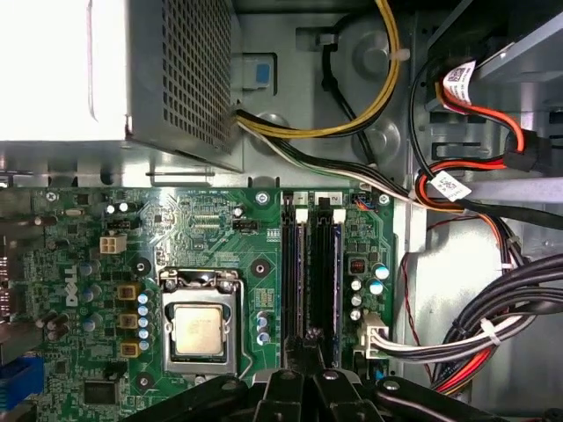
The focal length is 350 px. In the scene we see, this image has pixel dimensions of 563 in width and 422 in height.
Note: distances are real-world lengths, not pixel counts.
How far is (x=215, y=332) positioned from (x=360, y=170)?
0.429 feet

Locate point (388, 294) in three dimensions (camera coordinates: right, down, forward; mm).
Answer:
(65, 47, 210)

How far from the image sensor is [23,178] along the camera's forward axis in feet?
0.717

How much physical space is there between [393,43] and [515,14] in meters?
0.045

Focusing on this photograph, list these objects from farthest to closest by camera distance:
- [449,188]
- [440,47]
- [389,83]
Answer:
[440,47], [389,83], [449,188]

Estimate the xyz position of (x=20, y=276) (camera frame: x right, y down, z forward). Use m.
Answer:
(-0.166, 0.039, 0.220)

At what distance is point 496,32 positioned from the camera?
136 mm

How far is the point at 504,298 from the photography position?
6.16 inches

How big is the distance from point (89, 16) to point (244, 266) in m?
0.163

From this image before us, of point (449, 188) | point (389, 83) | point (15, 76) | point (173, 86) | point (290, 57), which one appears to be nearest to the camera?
point (15, 76)

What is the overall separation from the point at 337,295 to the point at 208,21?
0.485ft

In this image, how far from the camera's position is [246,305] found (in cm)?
21.6

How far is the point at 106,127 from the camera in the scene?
0.070m

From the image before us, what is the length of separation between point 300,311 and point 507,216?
0.119 meters

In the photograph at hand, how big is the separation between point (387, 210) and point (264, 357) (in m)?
0.118

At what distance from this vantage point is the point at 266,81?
217mm

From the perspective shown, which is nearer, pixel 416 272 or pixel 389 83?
pixel 389 83

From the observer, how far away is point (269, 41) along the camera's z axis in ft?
0.708

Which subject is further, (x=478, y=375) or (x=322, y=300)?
(x=478, y=375)

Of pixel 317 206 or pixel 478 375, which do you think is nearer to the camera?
pixel 317 206

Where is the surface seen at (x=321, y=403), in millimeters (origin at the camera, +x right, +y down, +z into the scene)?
(12, 53, 98)

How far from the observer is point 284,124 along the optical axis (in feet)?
0.715

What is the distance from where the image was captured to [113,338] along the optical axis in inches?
8.71
